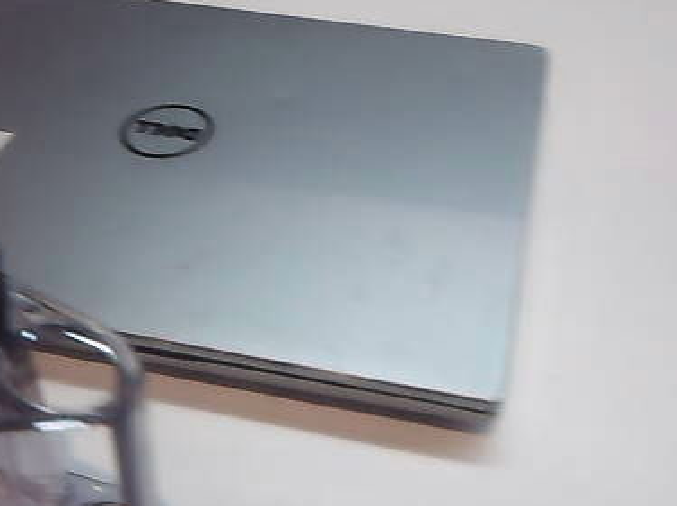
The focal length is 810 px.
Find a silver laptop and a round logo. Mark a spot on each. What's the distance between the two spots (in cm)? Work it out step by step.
Silver laptop: pixel (282, 200), depth: about 32.9 cm
Round logo: pixel (162, 131), depth: about 36.2 cm
Gap across the image: about 6.4 cm
Depth gap = 36.2 - 32.9 = 3.3 cm
Straight-line distance = sqrt(gap across the image^2 + depth gap^2) = sqrt(6.4^2 + 3.3^2) = 7.2 cm
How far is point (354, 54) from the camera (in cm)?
41.0
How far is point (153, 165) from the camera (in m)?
0.344
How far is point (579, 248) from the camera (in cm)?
33.9
